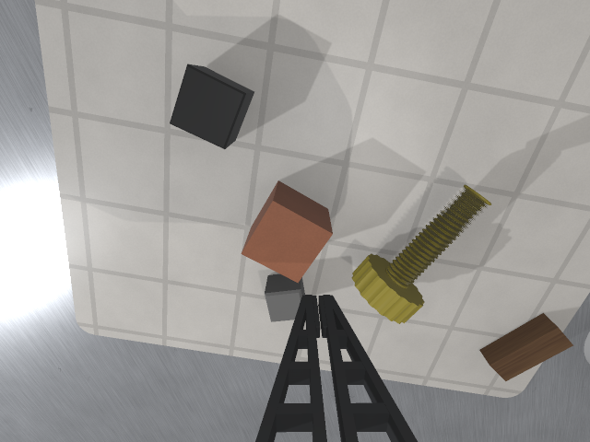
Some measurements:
<question>Forward gap along the approach axis between gripper tips and the block at (x=210, y=106)? Give it in cm.</question>
<answer>4.0 centimeters.</answer>
<question>lateral/vertical alignment correction for the block at (x=525, y=347)
Give it in cm.</question>
<answer>13.6 centimeters right; 7.3 centimeters down.</answer>
<question>In the left-right direction, how far is the block at (x=283, y=296) from the fingers? Give it in cm.</question>
<answer>1.5 centimeters left.</answer>
<question>How far am I from the bolt, measured at the fingertips? Give it in cm.</question>
<answer>6.5 centimeters.</answer>
<question>With 7.8 centimeters more along my pointing direction, would I still be short of the block at (x=283, y=296)?</question>
<answer>No.</answer>
<question>Which gripper-frame move puts the fingers right at the block at (x=289, y=232)? Give it in cm.</question>
<answer>1.1 centimeters left; 1.4 centimeters up; 3.4 centimeters forward.</answer>
<question>To get the tool pointing straight at the block at (x=210, y=106), which way do I go and by how much? Give it in cm.</question>
<answer>4.4 centimeters left; 7.0 centimeters up.</answer>
